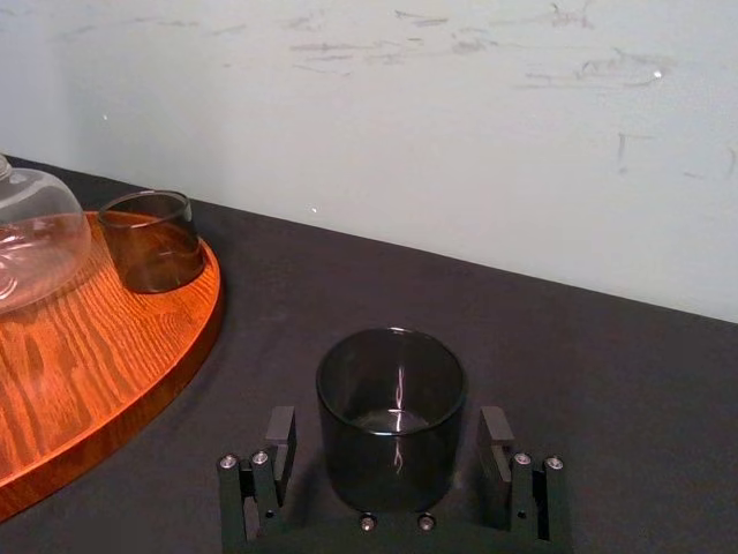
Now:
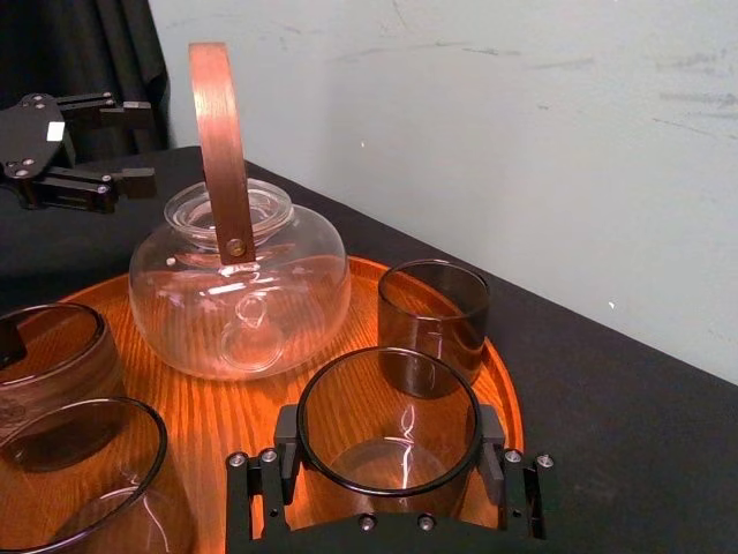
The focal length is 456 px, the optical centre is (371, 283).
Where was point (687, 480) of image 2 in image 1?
[337, 299]
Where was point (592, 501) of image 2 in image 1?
[271, 324]
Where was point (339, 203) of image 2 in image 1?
[100, 178]
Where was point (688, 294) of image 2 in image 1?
[349, 188]
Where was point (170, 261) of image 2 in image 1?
out of view
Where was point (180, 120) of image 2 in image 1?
out of view
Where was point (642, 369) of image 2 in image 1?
[329, 246]
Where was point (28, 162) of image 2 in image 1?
out of view
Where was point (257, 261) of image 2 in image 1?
out of view
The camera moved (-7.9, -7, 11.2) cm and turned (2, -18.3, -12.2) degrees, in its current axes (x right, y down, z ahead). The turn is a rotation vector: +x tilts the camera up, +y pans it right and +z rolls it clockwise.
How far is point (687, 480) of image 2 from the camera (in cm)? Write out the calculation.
Match in image 1: (337, 299)
Lens distortion: small
Corrected for the turn = (337, 299) rotated by (-2, 18.3, 12.2) degrees = (479, 324)
Parallax in x = 479 - 687 = -208 px
Pixels from centre = 479 - 371 = 108 px
Depth = (focal length × move right - pixels from centre × move ahead) / parallax = (456 × (-7.9) - 108 × 11.2) / (-208) = (-3602.4 - 1209.6) / (-208) = -4812 / (-208) = 23.1 cm
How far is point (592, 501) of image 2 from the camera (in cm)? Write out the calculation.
Match in image 1: (271, 324)
Lens distortion: small
Corrected for the turn = (271, 324) rotated by (-2, 18.3, 12.2) degrees = (409, 333)
Parallax in x = 409 - 592 = -183 px
Pixels from centre = 409 - 371 = 38 px
Depth = (focal length × move right - pixels from centre × move ahead) / parallax = (456 × (-7.9) - 38 × 11.2) / (-183) = (-3602.4 - 425.6) / (-183) = -4028 / (-183) = 22.0 cm
